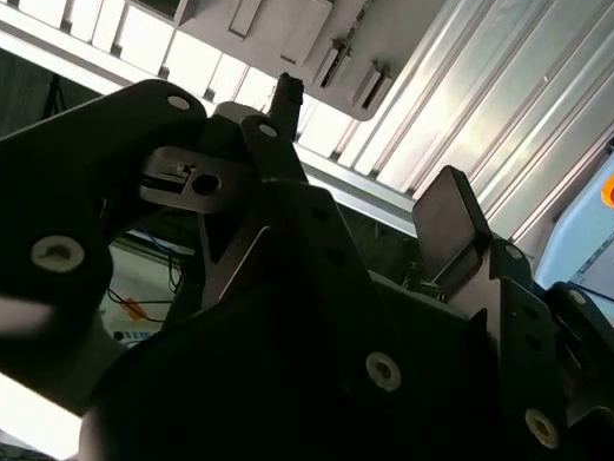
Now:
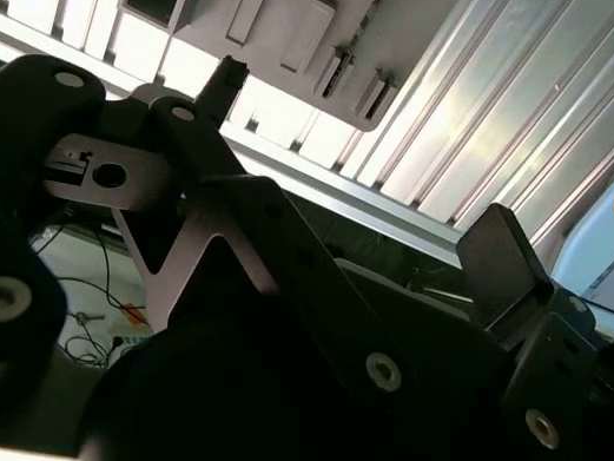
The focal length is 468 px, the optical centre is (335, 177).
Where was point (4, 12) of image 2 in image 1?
[15, 6]
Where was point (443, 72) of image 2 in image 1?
[436, 64]
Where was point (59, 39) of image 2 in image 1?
[68, 33]
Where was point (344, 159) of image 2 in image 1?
[342, 148]
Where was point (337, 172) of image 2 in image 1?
[335, 161]
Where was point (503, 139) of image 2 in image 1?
[494, 130]
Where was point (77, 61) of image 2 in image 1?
[86, 54]
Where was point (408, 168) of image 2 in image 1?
[403, 156]
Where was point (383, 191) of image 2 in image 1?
[379, 180]
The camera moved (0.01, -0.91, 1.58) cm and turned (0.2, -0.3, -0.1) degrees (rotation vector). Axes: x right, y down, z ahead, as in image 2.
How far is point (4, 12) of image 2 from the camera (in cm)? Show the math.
In image 1: (15, 6)
Lens distortion: small
With the camera's turn undone = (15, 6) rotated by (-0.2, 0.3, 0.1) degrees = (19, 8)
Shift in x = 19 - 4 = 15 px
Pixels from centre = 19 - 335 = -316 px
Depth = (focal length · move right - pixels from centre · move ahead) / shift = (468 · 0.01 - (-316) · 1.58) / 15 = (4.68 - (-499.28)) / 15 = 503.96 / 15 = 33.6 cm
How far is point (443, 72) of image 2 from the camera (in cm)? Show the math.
In image 1: (436, 64)
Lens distortion: small
With the camera's turn undone = (436, 64) rotated by (-0.2, 0.3, 0.1) degrees = (439, 66)
Shift in y = 66 - 72 = -6 px, too small to triangulate
Estimated depth ≈ 35.8 cm
